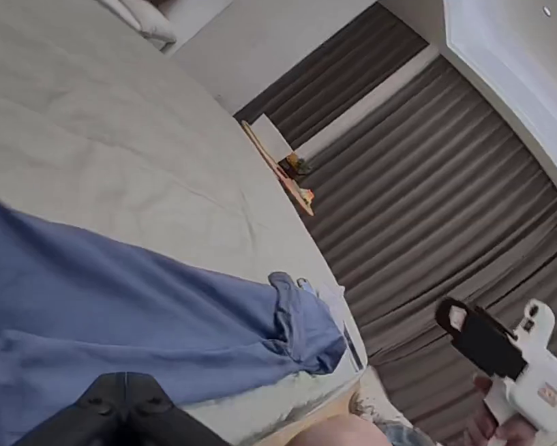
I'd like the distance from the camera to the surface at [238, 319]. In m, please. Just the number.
0.45
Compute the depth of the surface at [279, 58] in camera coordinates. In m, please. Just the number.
2.56
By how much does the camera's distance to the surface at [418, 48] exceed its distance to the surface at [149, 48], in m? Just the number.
2.66
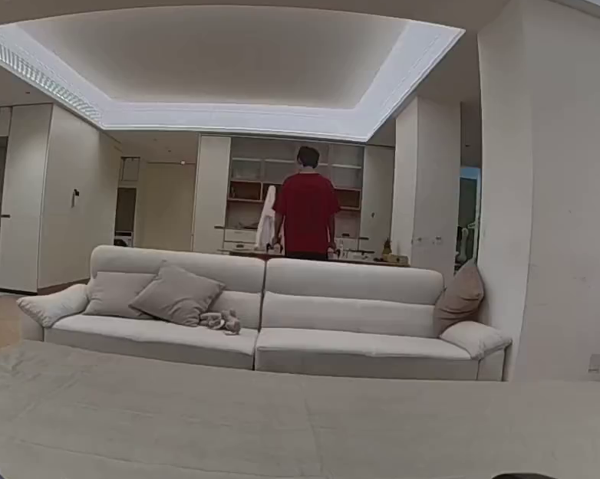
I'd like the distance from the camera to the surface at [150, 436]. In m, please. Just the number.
0.70
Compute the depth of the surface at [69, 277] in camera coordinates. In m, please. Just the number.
5.15
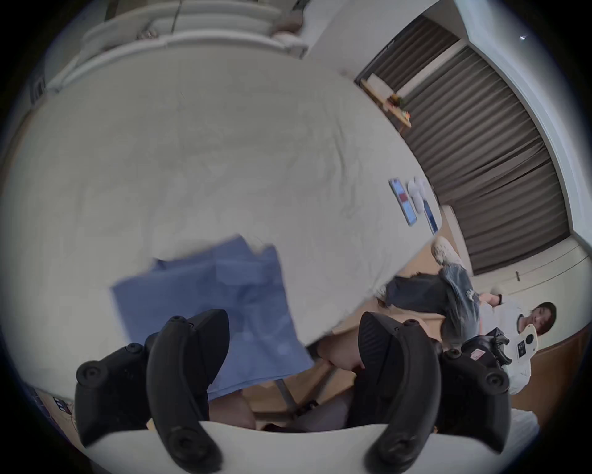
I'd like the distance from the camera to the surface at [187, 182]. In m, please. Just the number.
0.23
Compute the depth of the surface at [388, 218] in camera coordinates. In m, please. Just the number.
0.45
